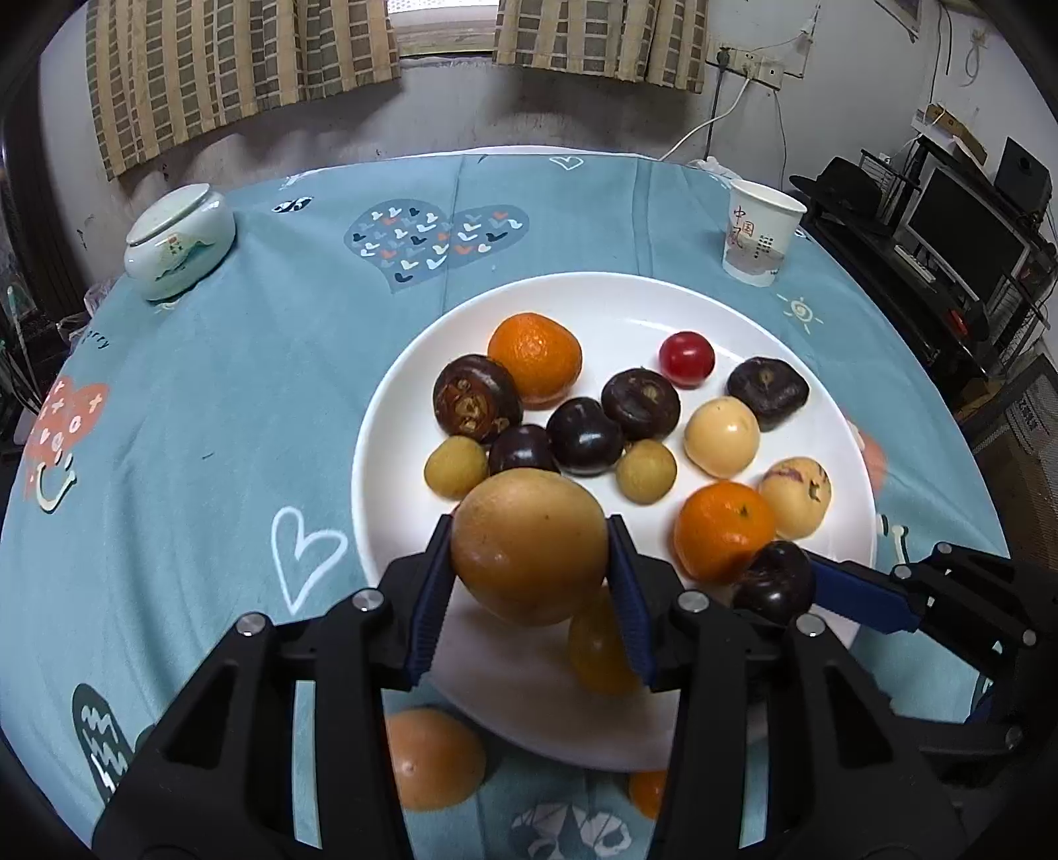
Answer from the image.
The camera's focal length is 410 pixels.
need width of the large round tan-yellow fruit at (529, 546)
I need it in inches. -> 1.6 inches.
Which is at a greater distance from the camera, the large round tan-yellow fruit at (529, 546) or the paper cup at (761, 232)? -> The paper cup.
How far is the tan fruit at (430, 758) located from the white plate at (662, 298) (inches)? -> 10.4 inches.
